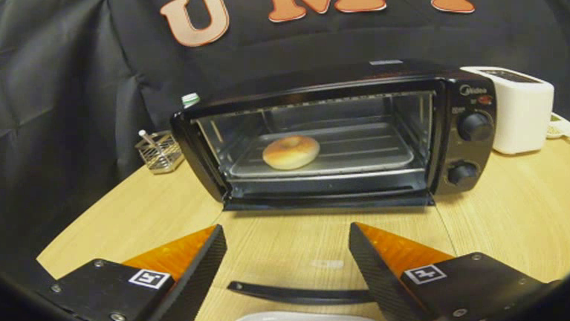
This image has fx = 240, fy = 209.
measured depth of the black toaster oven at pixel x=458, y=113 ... 18.5 centimetres
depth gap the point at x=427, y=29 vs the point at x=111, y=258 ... 18.8 centimetres
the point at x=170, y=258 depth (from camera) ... 10.1 centimetres
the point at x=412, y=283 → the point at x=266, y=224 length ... 27.7 centimetres
